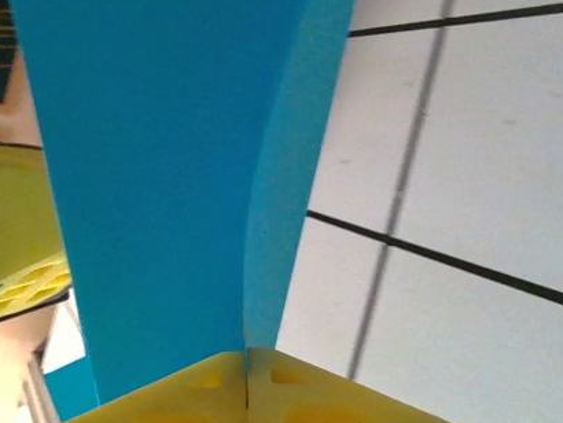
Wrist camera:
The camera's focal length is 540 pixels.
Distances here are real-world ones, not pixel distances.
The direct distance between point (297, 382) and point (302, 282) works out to 21.4 cm.
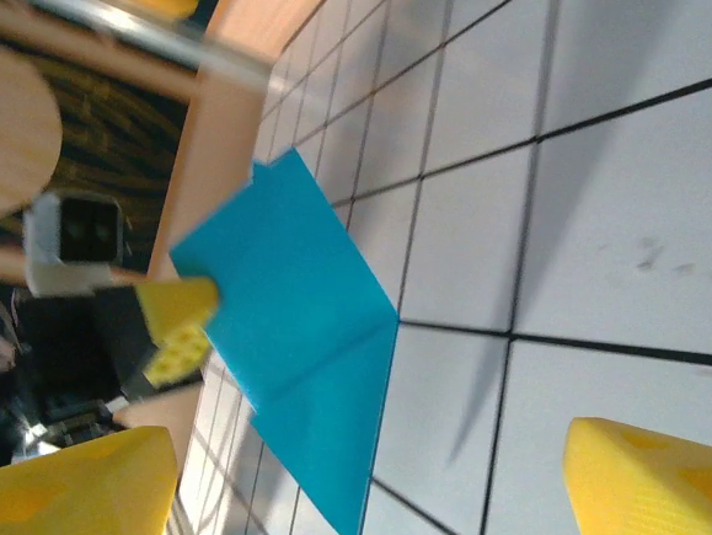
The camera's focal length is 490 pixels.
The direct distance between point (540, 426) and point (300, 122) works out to 49.2 cm.
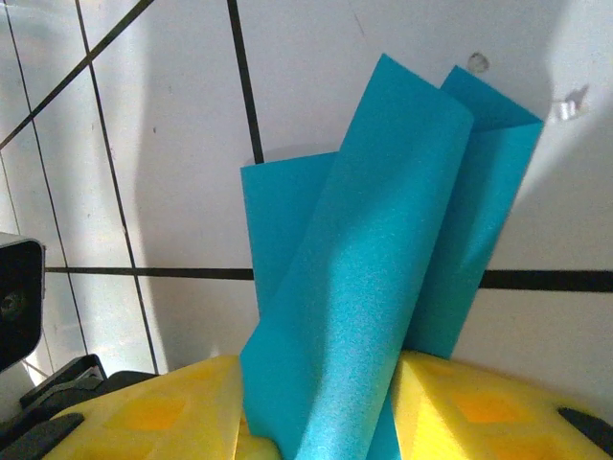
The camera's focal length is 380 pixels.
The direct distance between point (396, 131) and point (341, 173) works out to 1.4 cm.
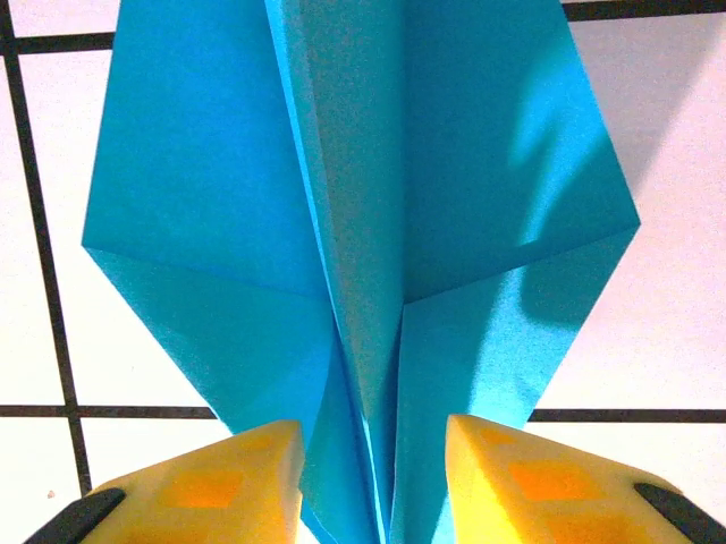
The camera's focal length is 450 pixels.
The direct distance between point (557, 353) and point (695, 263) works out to 4.5 cm.
